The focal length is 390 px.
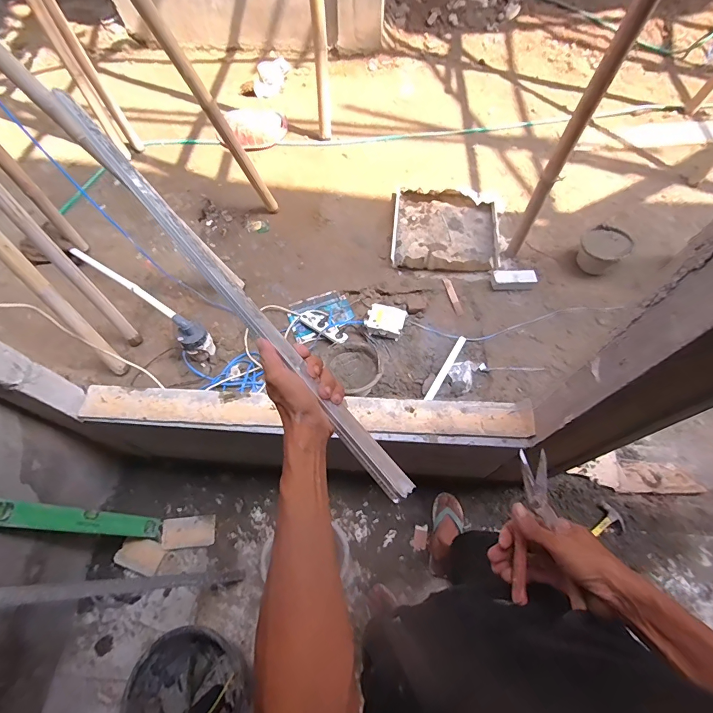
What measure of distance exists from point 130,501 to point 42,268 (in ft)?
4.719

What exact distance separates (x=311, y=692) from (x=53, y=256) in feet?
5.679

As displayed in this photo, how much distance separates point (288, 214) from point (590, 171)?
5.851 feet

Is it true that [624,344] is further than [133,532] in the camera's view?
No

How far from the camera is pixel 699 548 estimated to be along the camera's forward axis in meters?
1.256

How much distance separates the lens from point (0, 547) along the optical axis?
932 mm

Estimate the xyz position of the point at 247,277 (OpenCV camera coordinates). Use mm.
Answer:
(-563, -405, 2026)

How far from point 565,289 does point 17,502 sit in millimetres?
2247

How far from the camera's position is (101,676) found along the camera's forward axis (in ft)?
3.702

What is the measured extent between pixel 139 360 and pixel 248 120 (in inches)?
64.66

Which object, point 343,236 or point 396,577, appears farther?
point 343,236

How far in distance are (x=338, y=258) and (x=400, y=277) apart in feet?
1.166

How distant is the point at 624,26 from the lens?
1.126 meters

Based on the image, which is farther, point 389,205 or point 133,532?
point 389,205

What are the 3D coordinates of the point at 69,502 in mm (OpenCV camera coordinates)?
(-824, 420, 1131)

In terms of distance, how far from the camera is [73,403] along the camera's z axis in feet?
3.297

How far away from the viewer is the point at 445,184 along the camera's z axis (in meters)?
2.433

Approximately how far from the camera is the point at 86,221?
7.430 feet

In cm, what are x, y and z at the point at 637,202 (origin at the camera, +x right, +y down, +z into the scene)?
(165.3, -90.5, 231.6)

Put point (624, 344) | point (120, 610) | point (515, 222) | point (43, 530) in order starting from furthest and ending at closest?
point (515, 222)
point (120, 610)
point (43, 530)
point (624, 344)

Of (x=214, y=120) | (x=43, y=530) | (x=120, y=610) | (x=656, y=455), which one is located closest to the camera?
(x=43, y=530)

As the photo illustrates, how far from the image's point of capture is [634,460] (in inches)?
57.79

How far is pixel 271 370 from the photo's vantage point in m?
0.415
